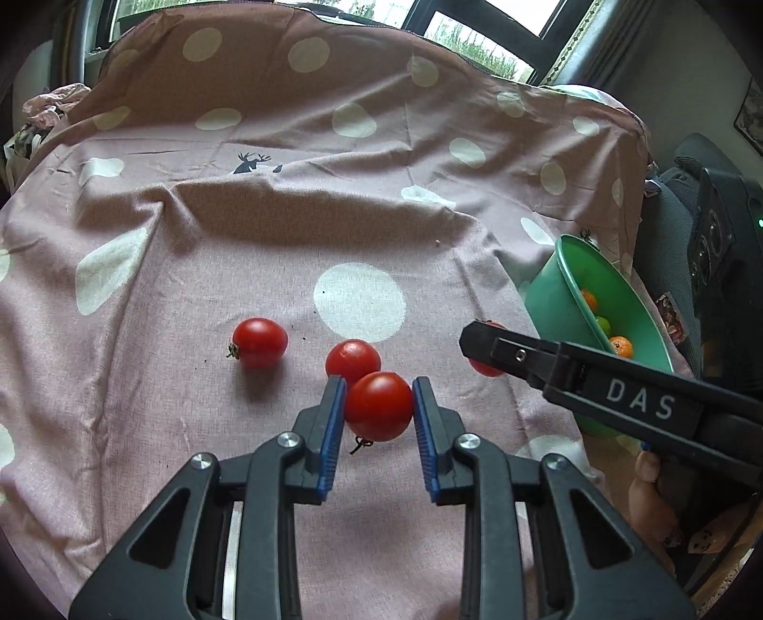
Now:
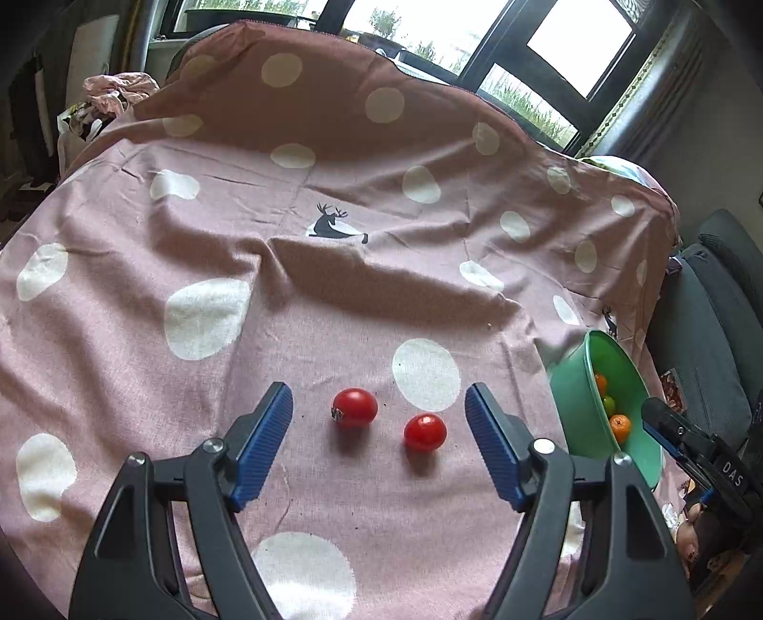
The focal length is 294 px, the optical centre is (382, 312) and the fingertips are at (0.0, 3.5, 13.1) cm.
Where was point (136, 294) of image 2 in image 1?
[56, 269]
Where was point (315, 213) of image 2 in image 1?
[236, 162]
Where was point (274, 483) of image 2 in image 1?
[175, 442]
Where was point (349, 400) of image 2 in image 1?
[250, 332]
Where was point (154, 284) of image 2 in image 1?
[70, 254]
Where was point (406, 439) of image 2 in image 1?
[327, 376]
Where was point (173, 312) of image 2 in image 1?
[82, 274]
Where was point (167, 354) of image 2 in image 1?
[75, 315]
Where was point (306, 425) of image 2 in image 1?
[208, 370]
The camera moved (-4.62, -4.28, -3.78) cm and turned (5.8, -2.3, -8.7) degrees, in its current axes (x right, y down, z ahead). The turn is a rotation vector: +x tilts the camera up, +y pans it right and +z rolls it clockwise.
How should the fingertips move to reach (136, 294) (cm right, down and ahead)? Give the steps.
Match in image 1: (56, 269)
Lens distortion: too large to triangulate
Depth ~ 15.8 cm
Right of the camera ~ -18.1 cm
Down from the camera ~ -1.3 cm
From the fingertips = (right, down, depth) - fingertips = (-18.1, -1.3, 15.8) - (0.0, 3.5, 13.1) = (-18.1, -4.8, 2.7) cm
Between the fingers? no
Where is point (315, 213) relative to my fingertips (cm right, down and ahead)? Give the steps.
Match in image 1: (236, 162)
Lens distortion: too large to triangulate
Depth ~ 31.6 cm
Right of the camera ~ -7.7 cm
Down from the camera ~ -11.2 cm
From the fingertips = (right, down, depth) - fingertips = (-7.7, -11.2, 31.6) - (0.0, 3.5, 13.1) = (-7.7, -14.7, 18.5) cm
Between the fingers? no
